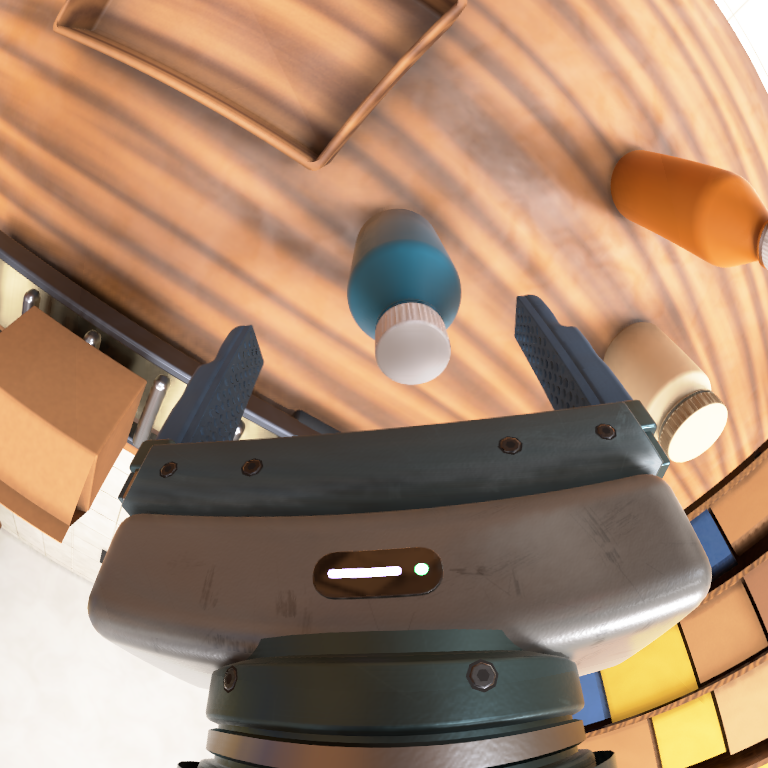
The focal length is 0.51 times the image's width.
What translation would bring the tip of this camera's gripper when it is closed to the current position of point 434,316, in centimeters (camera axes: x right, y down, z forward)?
(1.8, -0.2, -2.1)

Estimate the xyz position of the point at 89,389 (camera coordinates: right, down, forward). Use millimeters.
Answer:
(-202, 4, 217)

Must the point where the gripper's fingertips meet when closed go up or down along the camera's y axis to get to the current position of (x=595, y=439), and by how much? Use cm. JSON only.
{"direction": "down", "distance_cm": 3.4}

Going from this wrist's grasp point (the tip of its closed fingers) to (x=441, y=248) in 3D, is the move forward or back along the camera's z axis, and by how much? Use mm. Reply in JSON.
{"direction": "forward", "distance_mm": 20}

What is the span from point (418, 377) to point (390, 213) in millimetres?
127

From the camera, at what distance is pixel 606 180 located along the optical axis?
22.0cm

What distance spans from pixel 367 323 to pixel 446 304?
0.036 m

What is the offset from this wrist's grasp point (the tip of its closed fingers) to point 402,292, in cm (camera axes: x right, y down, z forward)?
(0.7, -1.4, -0.6)

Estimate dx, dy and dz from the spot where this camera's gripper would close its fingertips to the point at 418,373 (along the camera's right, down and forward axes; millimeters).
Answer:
(12, 19, -16)

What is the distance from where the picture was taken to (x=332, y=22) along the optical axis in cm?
16.1

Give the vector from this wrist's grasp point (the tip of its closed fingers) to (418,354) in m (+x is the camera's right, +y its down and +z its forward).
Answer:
(0.012, 0.013, -0.021)

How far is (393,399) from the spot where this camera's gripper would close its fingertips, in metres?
0.174

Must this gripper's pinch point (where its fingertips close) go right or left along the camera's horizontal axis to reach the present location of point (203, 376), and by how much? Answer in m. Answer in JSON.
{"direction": "left", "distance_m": 0.064}

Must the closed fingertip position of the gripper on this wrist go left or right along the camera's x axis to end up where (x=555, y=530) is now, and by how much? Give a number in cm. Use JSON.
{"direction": "right", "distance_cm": 2.6}

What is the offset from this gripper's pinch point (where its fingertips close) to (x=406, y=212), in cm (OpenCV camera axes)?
(1.3, -8.3, 6.4)

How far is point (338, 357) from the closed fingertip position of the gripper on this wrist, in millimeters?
149

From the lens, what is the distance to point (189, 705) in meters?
2.353

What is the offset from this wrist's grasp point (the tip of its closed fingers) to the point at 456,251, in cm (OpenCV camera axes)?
(5.0, -6.8, 9.5)

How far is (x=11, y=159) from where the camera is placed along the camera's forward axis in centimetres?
18.1

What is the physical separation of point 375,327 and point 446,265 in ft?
0.153
